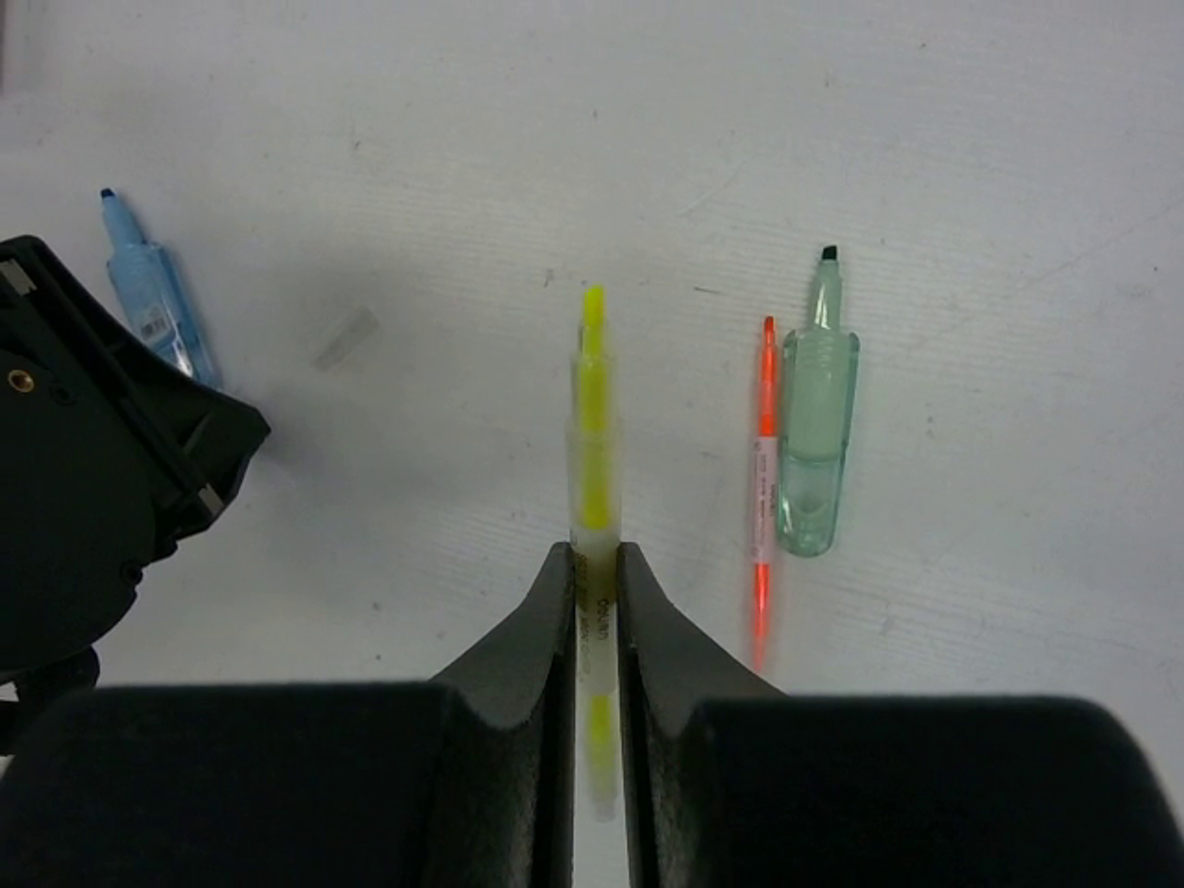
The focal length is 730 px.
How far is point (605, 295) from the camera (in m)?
0.288
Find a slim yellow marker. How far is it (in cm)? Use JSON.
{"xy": [594, 481], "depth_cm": 13.0}
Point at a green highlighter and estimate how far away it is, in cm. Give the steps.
Location: (820, 356)
Edge pixels: (813, 556), (825, 249)
Size in the image = √((825 − 813)² + (556 − 249)²) = 307 px
Physical size ≈ 11.3 cm
Distance = focal length × physical size / size in the image = 730 × 11.3 / 307 = 26.9 cm
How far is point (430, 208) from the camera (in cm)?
29.9
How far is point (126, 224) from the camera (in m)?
0.319
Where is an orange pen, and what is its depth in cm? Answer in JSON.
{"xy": [766, 389], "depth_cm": 27.4}
